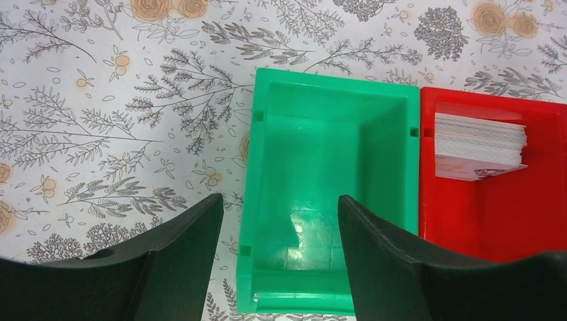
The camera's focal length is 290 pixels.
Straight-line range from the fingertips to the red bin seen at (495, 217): 23.1 centimeters.
